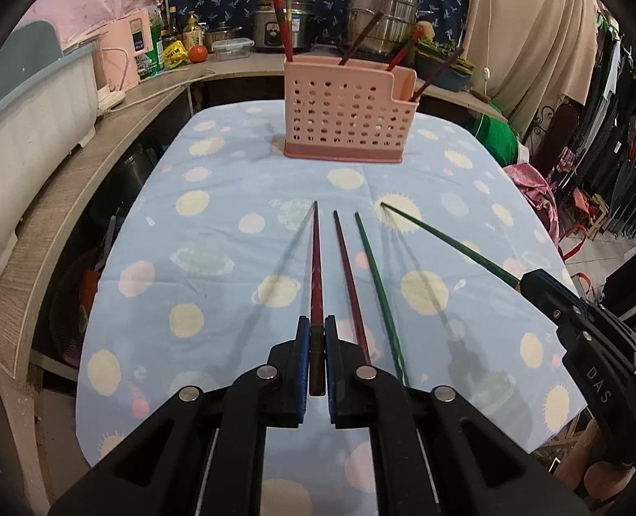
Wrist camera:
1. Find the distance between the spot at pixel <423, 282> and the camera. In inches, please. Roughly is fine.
Depth: 10 inches.
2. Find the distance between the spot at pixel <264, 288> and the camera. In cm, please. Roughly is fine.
23 centimeters, roughly.
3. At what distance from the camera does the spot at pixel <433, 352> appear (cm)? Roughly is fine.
About 21 centimeters.
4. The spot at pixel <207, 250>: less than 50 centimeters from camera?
Yes
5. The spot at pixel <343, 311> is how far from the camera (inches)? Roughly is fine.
Estimated at 9 inches.
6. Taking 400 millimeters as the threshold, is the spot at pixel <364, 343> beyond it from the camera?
No
